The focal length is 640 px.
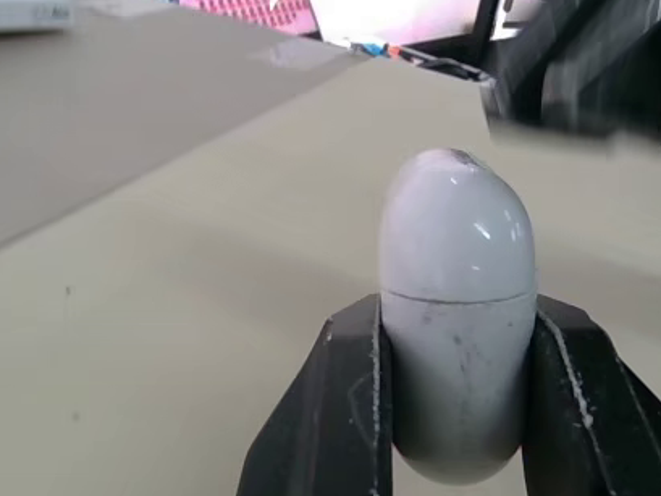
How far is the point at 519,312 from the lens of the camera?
0.248 feet

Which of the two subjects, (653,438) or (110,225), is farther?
(110,225)

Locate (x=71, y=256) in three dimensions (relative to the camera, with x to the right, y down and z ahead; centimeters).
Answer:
(-10.4, 0.3, 26.9)

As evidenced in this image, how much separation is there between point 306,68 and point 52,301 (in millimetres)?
366

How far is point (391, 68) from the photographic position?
0.61 m

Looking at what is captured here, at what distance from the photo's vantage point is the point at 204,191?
0.33m

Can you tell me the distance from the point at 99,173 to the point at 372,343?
288 millimetres

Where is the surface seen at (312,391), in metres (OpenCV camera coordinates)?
(-0.002, 0.016, 0.070)

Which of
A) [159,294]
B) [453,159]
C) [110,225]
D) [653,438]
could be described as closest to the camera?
[653,438]

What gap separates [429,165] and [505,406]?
3.2 centimetres

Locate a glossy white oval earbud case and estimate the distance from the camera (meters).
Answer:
(456, 311), 0.074 meters

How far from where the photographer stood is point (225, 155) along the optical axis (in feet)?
1.23

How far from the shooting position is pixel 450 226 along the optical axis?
0.250 feet

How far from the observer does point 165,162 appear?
1.170 feet

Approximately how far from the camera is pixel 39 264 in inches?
10.32

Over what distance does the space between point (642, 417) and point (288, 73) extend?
503mm

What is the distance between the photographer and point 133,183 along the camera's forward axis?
1.086 ft

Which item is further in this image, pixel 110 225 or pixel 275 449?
pixel 110 225
